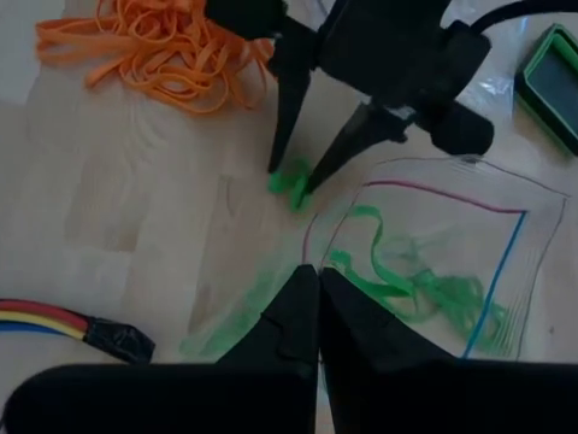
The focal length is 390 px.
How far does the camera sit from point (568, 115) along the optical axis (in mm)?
417

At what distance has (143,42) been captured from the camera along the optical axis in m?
0.26

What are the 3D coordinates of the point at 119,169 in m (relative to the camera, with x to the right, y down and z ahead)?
(-0.109, -0.031, 0.249)

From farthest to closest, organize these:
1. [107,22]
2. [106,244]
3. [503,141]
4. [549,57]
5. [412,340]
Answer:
[549,57], [503,141], [107,22], [106,244], [412,340]

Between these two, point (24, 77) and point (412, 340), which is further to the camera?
point (24, 77)

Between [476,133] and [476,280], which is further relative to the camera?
[476,280]

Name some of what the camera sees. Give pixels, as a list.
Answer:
- clear zip bag (417, 261)

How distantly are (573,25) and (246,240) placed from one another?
0.48 m

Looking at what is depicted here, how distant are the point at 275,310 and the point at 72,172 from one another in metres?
0.21

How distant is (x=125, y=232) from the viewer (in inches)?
9.53

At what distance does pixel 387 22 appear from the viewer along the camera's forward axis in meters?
0.18

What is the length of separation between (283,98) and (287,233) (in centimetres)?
9.2

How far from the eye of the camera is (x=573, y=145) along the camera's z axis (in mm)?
401

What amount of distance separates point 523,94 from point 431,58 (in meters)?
0.28

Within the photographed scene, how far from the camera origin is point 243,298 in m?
0.26

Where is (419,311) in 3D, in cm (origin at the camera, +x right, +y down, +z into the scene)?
(10.0, 7.3, 30.4)

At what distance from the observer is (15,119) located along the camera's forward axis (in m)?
0.23

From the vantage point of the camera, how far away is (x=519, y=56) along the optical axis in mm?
418
